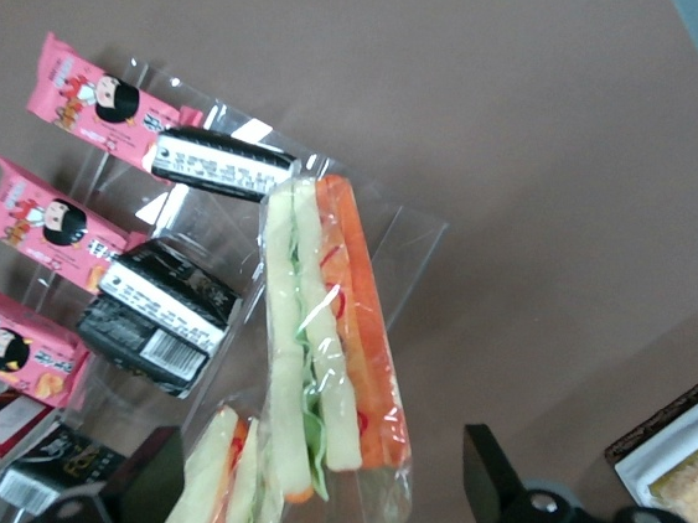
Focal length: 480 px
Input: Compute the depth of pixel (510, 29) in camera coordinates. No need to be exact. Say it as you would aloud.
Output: Thirty-nine centimetres.
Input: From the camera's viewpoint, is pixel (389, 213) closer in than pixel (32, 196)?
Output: No.
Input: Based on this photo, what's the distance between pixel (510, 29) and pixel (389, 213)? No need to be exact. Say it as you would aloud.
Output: Eighteen centimetres.
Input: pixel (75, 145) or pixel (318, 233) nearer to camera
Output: Pixel (318, 233).
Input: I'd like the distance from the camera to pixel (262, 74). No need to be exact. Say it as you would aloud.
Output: Thirty-nine centimetres.
